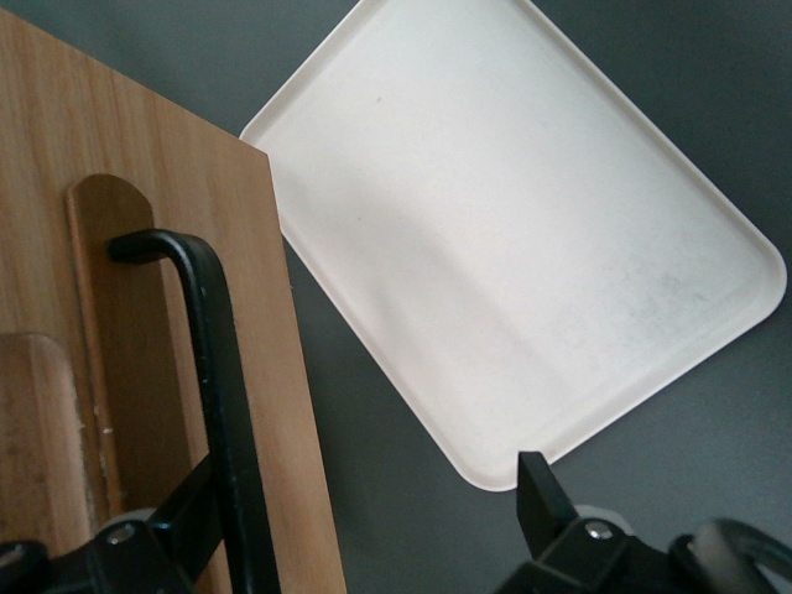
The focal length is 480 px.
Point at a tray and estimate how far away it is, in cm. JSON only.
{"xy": [529, 259], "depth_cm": 36.3}
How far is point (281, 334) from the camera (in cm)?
23.0
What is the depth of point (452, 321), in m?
0.38
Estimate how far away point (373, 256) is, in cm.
40.2
